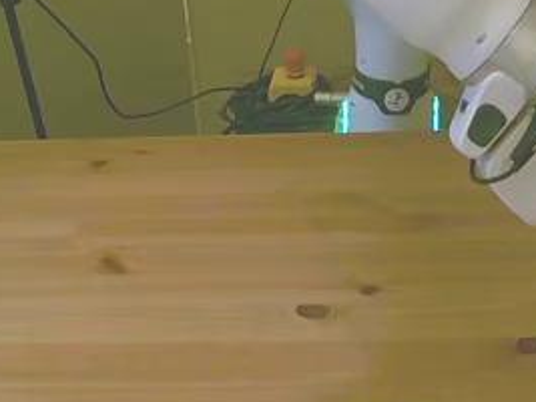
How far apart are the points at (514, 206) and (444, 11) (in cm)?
16.2
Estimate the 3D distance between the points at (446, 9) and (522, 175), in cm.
14.5
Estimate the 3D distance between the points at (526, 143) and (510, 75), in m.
0.064
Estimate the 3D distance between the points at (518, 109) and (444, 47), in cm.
7.1
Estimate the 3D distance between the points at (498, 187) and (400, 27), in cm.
14.5
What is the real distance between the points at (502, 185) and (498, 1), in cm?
14.0
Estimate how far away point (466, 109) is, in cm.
61.5
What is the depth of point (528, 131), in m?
0.603
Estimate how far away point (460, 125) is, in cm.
61.9
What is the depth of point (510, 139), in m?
0.598
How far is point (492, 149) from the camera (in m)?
0.603
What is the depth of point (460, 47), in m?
0.579
